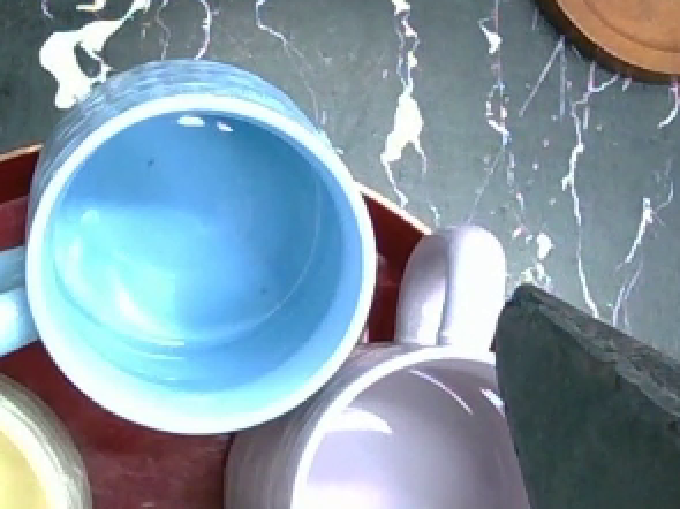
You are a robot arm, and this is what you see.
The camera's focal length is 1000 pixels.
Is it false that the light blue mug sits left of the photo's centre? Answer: no
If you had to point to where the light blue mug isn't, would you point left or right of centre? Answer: right
